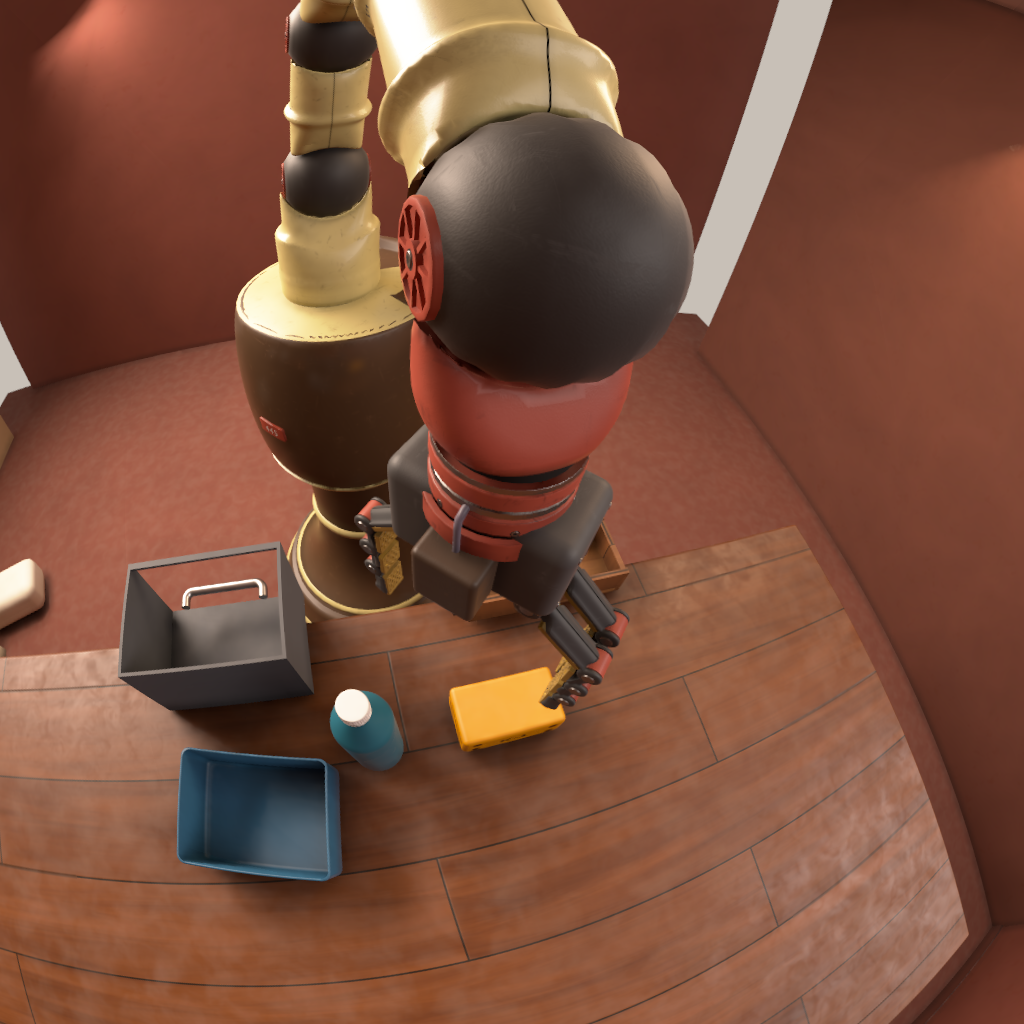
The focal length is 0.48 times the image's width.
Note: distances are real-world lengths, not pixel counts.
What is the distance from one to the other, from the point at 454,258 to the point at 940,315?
2.000 m

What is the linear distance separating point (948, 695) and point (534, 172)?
2245mm

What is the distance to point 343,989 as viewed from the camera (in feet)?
1.073

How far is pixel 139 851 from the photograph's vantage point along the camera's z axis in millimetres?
363

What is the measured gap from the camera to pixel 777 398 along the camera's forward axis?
6.916 ft

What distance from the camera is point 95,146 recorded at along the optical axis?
1.091 m

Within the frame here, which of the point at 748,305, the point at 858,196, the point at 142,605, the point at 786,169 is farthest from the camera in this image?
the point at 748,305

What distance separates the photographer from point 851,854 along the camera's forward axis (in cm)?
46.3

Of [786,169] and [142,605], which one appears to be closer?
[142,605]

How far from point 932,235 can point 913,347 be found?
0.445 meters

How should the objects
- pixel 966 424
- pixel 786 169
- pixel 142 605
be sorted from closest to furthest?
pixel 142 605 < pixel 966 424 < pixel 786 169

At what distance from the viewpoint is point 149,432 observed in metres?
1.710

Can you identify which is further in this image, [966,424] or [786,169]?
[786,169]

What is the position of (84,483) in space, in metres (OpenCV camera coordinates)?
(-1.776, -0.118, 1.502)

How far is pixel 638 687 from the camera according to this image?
0.602m

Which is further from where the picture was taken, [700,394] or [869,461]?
[700,394]

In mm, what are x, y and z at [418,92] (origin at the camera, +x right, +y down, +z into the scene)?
(-26, -117, 100)

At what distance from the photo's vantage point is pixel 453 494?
182mm

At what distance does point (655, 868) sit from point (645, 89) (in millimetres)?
2693

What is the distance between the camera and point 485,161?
9.1cm

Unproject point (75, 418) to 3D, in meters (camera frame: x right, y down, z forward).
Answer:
(-2.115, -0.453, 1.694)

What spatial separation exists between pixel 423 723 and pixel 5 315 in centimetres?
288.7

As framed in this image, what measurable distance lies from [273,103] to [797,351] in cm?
250.3
